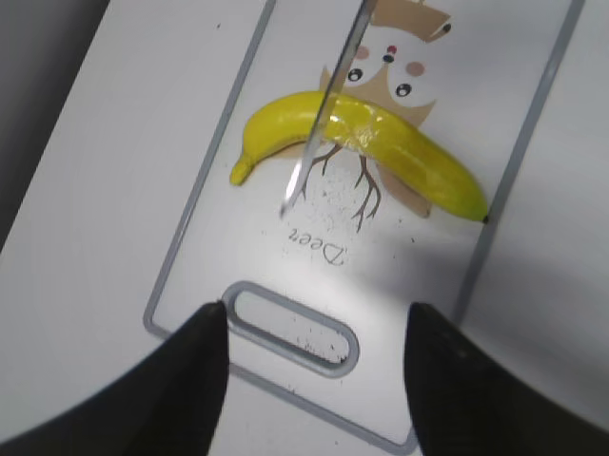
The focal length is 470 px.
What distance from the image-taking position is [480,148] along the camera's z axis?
1.087 feet

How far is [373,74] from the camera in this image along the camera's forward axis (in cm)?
35.0

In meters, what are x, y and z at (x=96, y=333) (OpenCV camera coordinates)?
(-0.175, 0.100, 0.391)

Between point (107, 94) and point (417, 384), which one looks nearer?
point (417, 384)

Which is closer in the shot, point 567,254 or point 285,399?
point 567,254

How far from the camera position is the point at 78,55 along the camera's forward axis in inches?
16.68

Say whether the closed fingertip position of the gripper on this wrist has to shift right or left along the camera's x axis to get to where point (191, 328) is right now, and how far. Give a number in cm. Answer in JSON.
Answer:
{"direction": "left", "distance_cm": 2.7}

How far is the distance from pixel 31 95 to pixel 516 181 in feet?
1.283

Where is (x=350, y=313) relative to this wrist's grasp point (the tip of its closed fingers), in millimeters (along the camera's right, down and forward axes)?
(29, 41, 222)

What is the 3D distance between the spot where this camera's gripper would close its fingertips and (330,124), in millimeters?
222

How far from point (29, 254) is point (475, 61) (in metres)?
0.396

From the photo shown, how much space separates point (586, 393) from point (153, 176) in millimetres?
356

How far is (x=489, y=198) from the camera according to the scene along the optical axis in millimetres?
327

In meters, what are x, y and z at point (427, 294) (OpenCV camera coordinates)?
(0.085, 0.057, 0.332)

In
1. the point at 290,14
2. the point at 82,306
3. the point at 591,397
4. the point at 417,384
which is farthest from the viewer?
the point at 82,306

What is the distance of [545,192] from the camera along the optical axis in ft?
1.071

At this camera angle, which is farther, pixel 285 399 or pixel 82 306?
pixel 82 306

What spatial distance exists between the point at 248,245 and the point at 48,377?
21.1 centimetres

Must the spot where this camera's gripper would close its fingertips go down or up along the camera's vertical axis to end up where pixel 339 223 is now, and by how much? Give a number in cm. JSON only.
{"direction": "up", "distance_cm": 2.5}

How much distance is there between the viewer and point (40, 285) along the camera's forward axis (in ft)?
1.329

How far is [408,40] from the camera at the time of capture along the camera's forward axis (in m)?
0.346

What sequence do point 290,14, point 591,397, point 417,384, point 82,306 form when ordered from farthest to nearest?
1. point 82,306
2. point 290,14
3. point 591,397
4. point 417,384

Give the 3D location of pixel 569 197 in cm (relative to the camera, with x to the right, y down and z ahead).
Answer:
(18.0, -1.2, 32.3)

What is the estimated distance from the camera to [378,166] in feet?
1.128

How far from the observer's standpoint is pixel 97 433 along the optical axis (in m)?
0.065

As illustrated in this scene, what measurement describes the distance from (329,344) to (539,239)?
16.6cm

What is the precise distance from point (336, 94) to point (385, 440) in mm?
247
